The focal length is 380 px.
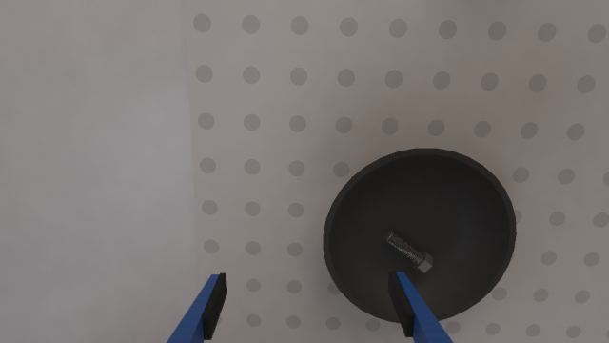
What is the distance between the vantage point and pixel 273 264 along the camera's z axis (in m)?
0.213

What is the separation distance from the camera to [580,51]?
181mm

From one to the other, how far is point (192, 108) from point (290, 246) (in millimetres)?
89

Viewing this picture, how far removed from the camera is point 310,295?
21.8cm

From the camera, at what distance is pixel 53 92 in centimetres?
19.2

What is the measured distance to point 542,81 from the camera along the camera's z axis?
184 mm

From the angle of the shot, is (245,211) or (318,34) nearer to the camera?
(318,34)

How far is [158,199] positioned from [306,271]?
90mm

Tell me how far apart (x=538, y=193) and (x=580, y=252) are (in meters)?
0.043

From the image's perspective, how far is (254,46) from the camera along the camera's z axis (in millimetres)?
183

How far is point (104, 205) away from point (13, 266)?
0.068 m

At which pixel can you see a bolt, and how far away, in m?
[410,252], 0.197 m

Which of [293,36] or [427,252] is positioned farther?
[427,252]

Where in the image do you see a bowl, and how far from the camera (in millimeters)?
[431, 221], 200 millimeters

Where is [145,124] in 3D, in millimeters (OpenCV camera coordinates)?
(-81, -24, 195)

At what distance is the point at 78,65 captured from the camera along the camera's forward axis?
0.188m

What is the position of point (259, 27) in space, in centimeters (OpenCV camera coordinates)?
(-2.1, -6.8, 18.1)

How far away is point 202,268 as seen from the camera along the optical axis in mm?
215
